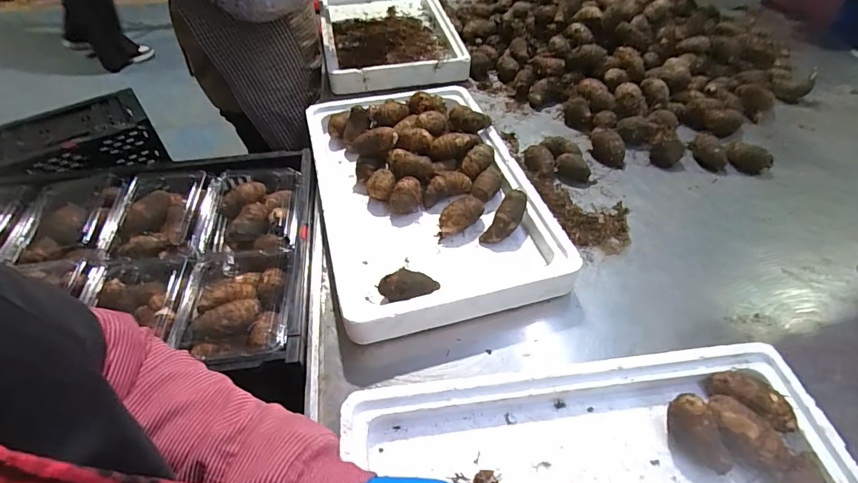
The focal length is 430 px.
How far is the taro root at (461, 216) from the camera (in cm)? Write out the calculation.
Endpoints: (438, 234), (483, 203)
Actual size ≈ 7.8 cm
Apparent size = sqrt((483 - 438)^2 + (234 - 203)^2) = 55 px
Distance = focal length * actual size / apparent size = 430 * 7.8 / 55 = 61.0 cm
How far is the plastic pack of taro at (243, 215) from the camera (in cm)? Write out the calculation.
Endpoints: (200, 211), (300, 210)
Actual size ≈ 15.6 cm
Apparent size = sqrt((300 - 200)^2 + (211 - 210)^2) = 100 px
Distance = focal length * actual size / apparent size = 430 * 15.6 / 100 = 67.1 cm
